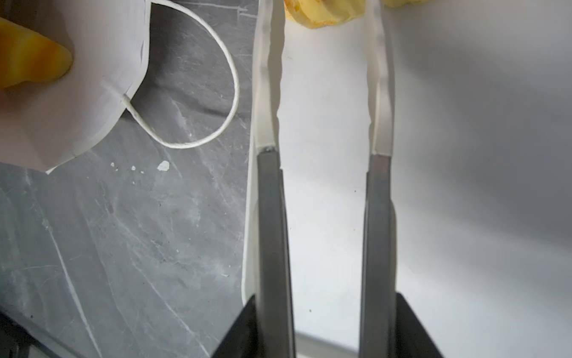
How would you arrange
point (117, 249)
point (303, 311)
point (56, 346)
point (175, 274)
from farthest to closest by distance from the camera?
point (56, 346), point (117, 249), point (175, 274), point (303, 311)

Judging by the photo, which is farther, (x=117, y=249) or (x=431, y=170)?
(x=117, y=249)

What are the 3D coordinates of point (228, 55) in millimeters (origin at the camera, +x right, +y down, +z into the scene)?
(-44, -92, 224)

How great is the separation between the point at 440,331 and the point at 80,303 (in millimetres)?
327

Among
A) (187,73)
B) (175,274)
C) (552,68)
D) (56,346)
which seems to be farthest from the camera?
(56,346)

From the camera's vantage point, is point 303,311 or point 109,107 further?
point 109,107

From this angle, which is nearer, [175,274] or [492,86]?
[492,86]

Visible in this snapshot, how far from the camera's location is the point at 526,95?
5.38 inches

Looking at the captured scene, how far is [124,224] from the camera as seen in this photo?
0.290 meters

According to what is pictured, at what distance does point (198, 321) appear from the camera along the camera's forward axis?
0.258 metres

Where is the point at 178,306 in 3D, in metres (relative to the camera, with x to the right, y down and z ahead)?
(-0.086, 0.097, 0.266)

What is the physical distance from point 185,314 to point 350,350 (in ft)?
0.459

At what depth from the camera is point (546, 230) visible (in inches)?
5.48

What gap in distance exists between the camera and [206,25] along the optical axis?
0.232 meters

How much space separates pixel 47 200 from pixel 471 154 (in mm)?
399

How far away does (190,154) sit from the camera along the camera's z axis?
250mm

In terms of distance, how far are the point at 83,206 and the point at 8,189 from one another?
12.5cm

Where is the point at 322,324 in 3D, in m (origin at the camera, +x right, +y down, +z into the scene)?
(0.027, 0.091, 0.204)

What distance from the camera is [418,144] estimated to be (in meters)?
0.165

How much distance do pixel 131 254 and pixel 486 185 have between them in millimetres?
291

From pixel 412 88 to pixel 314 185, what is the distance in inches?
3.43

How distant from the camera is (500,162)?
14.6 cm

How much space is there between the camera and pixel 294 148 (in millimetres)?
203
